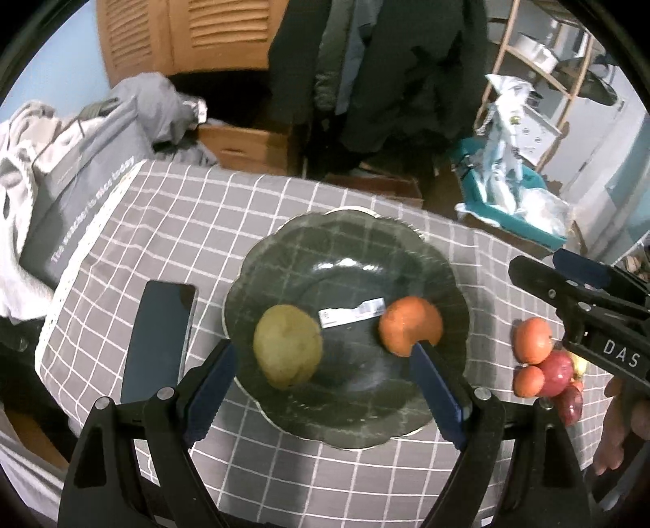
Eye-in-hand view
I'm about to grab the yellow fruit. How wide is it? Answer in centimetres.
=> 6.2
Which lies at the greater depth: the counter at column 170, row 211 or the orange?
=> counter
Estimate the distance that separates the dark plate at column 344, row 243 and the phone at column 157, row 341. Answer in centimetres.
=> 25.0
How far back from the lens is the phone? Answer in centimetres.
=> 22.2
